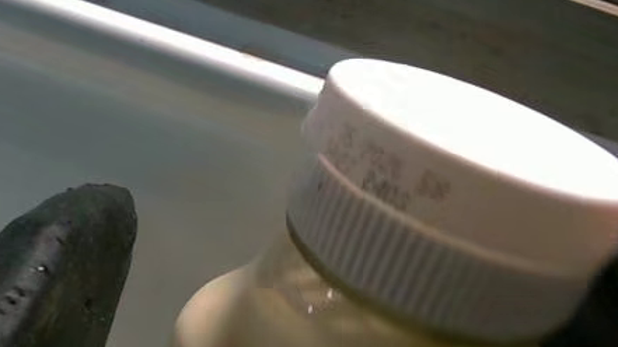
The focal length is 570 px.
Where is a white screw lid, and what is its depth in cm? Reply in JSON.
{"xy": [458, 207], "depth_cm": 6.1}
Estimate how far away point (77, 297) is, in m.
0.073
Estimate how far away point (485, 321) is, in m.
0.065
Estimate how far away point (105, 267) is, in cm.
8.4
